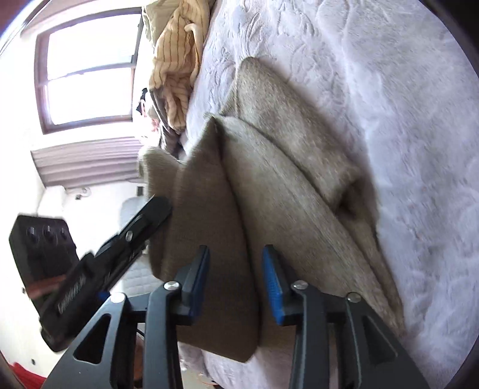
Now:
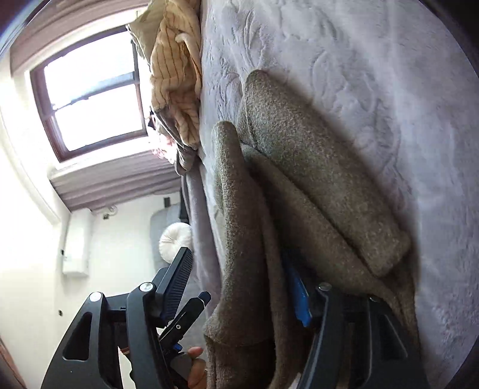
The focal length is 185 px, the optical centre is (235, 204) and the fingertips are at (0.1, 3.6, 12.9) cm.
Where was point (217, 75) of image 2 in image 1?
[216, 62]
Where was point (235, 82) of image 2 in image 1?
[230, 68]
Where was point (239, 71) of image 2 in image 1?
[236, 59]
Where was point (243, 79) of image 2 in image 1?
[238, 64]
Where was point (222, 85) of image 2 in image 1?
[218, 71]
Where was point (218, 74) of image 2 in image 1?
[216, 61]
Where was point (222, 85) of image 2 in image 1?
[219, 70]
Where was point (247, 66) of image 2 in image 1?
[244, 54]
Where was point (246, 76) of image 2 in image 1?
[241, 61]
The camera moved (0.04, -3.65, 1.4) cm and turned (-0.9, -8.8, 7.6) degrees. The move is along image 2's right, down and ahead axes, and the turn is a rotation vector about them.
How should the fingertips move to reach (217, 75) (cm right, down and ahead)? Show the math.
Match in image 1: (216, 62)
Lens distortion: too large to triangulate
Depth ≈ 17.1 cm
Right of the camera ≈ -2.0 cm
Down from the camera ≈ -14.6 cm
Offset = (right, down, depth) − fingertips = (-2.0, -14.6, 17.1) − (0.1, 3.6, 12.9) = (-2.1, -18.2, 4.2) cm
Between the fingers? no
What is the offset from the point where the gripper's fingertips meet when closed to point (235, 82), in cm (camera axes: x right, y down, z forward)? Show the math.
Match in image 1: (230, 68)
Lens distortion: too large to triangulate
Depth ≈ 14.2 cm
Right of the camera ≈ 0.0 cm
Down from the camera ≈ -11.1 cm
Offset = (right, down, depth) − fingertips = (0.0, -11.1, 14.2) − (0.1, 3.6, 12.9) = (-0.1, -14.7, 1.3) cm
Between the fingers? no
